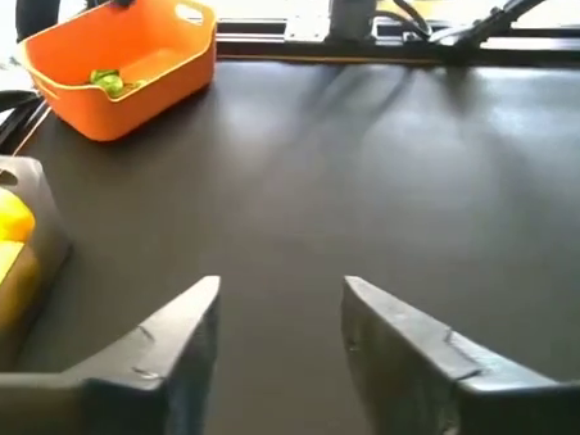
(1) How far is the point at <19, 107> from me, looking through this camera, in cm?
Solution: 44.4
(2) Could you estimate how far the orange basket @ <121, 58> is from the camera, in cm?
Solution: 50.9
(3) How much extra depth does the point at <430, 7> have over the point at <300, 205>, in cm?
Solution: 22.6
